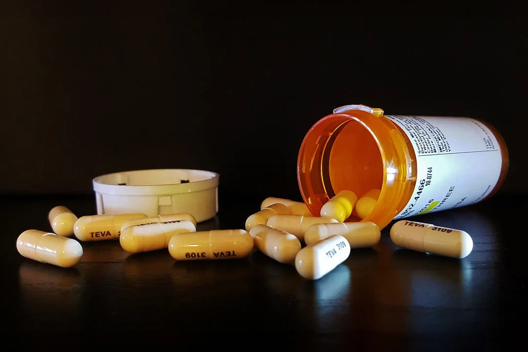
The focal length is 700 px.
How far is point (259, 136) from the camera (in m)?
0.26
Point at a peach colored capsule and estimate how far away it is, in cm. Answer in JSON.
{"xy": [210, 245], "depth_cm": 17.4}
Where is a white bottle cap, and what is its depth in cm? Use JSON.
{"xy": [158, 193], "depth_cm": 21.1}
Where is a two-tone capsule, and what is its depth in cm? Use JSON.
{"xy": [431, 239], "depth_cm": 17.6}
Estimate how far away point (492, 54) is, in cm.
25.0
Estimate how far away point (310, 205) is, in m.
0.22
